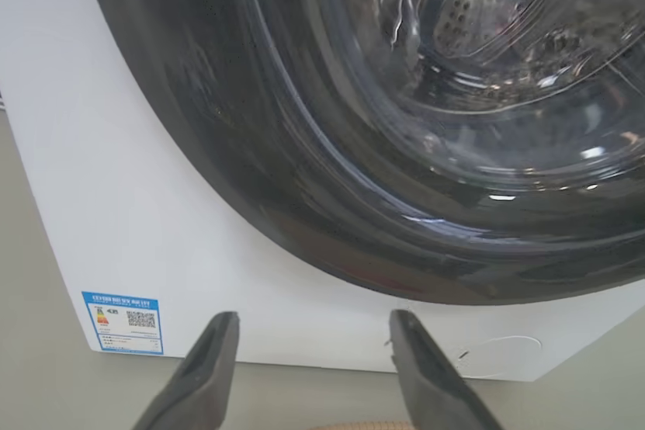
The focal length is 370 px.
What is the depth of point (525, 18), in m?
0.22
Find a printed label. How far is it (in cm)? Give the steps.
Position in the image: (123, 314)
Endpoints: (91, 321), (160, 327)
Span in the image = √((160 - 91)² + (327 - 321)²) = 69 px
Physical span ≈ 6.5 cm
Depth = focal length · physical span / span in the image = 370 · 6.5 / 69 = 34.9 cm
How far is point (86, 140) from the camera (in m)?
0.23
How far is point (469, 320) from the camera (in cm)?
40.7
